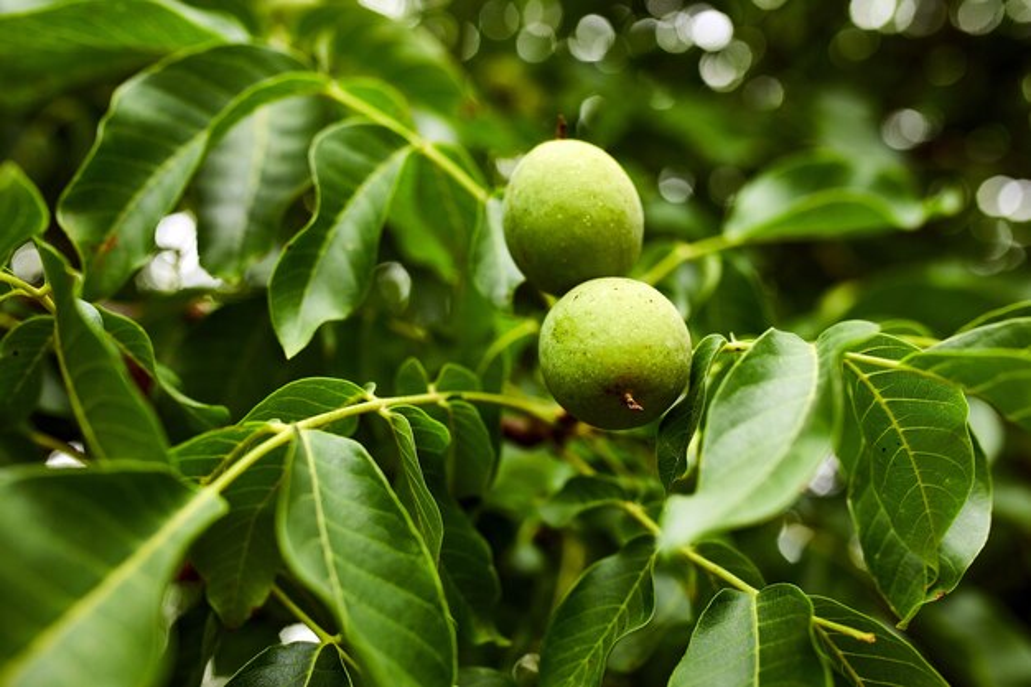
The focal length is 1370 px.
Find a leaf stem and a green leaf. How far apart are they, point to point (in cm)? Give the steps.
Leaf stem: pixel (373, 407), depth ≈ 38.4 cm
Green leaf: pixel (905, 470), depth ≈ 37.1 cm
Difference in the image plane ≈ 14.6 cm
Depth difference = 38.4 − 37.1 = 1.3 cm
Distance = √(difference in the image plane² + depth difference²) = √(14.6² + 1.3²) = 14.7 cm
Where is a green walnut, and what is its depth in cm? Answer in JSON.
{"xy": [572, 216], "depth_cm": 40.7}
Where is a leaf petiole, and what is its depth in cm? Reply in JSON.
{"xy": [733, 577], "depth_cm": 39.5}
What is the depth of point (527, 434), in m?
0.506
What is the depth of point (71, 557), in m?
0.298
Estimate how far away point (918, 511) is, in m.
0.368
